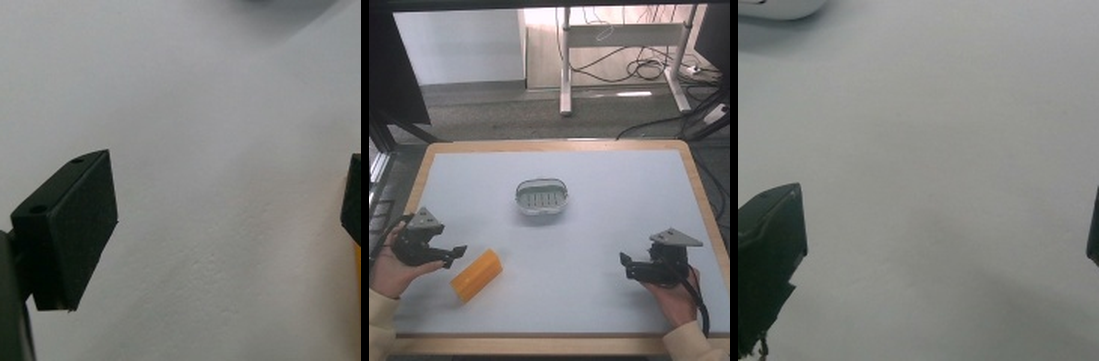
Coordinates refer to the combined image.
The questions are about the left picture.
Operator: Estimate how far from the lens point x=246, y=114 is. Measure in centimeters. Leave out the unit.
Robot: 20.1
Operator: Find the distance between point x=246, y=248 and the camera. Measure in centimeters. Leave out the unit.
Robot: 16.7
Operator: How do point x=255, y=113 and point x=177, y=330 compare, which is closer to the camera?
Robot: point x=177, y=330
Operator: Which object lies further away from the lens, point x=14, y=168 or point x=32, y=251?
Robot: point x=14, y=168
Operator: Report the depth value at point x=268, y=60. Measure in centimeters. Leave out the unit.
Robot: 21.7
Operator: I need the actual distance from point x=255, y=113 to point x=32, y=251, not the on-screen one. Measure in centimeters. Leave out the unit.
Robot: 15.9
Operator: What's the length of the vector from point x=177, y=330 to point x=246, y=248 (centimeters)? Leave out the unit.
Robot: 5.1
